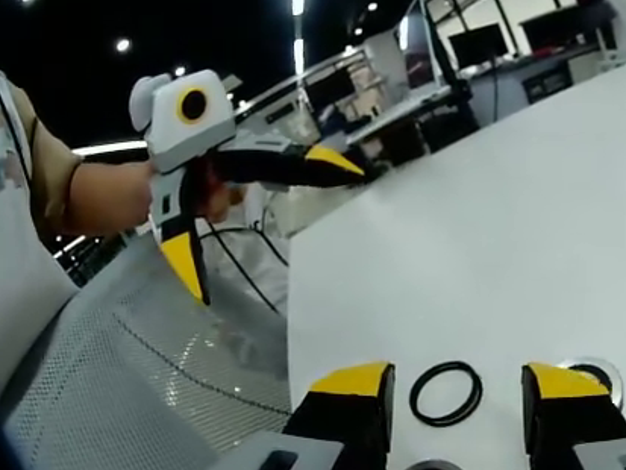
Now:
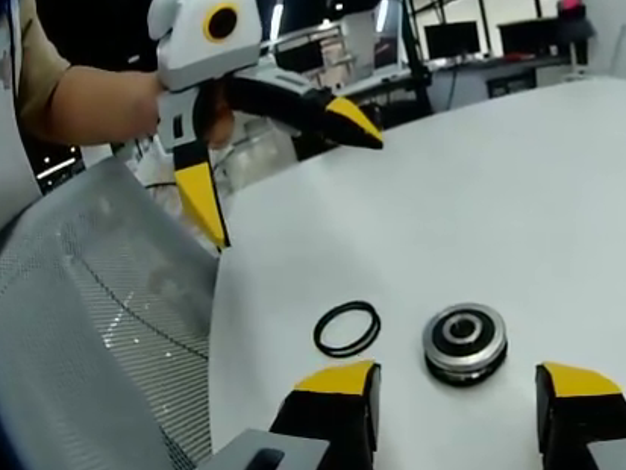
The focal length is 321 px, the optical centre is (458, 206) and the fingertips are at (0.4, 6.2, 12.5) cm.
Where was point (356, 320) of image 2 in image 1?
[456, 384]
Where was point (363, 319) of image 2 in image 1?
[462, 381]
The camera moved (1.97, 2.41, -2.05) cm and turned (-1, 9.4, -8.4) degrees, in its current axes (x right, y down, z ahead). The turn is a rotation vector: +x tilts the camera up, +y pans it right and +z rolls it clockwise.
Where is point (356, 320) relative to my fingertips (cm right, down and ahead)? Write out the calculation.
Same point in image 1: (456, 384)
Lens distortion: too large to triangulate
Estimated depth: about 19.2 cm
Right of the camera: about -6.6 cm
Down from the camera: about 7.4 cm
From the fingertips = (right, down, depth) - fingertips = (-6.6, 7.4, 19.2) - (0.4, 6.2, 12.5) = (-7.0, 1.2, 6.7) cm
Between the fingers? no
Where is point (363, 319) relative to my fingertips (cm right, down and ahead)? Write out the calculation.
Same point in image 1: (462, 381)
Lens distortion: too large to triangulate
Estimated depth: about 19.3 cm
Right of the camera: about -6.2 cm
Down from the camera: about 7.3 cm
From the fingertips = (right, down, depth) - fingertips = (-6.2, 7.3, 19.3) - (0.4, 6.2, 12.5) = (-6.6, 1.1, 6.8) cm
Between the fingers? no
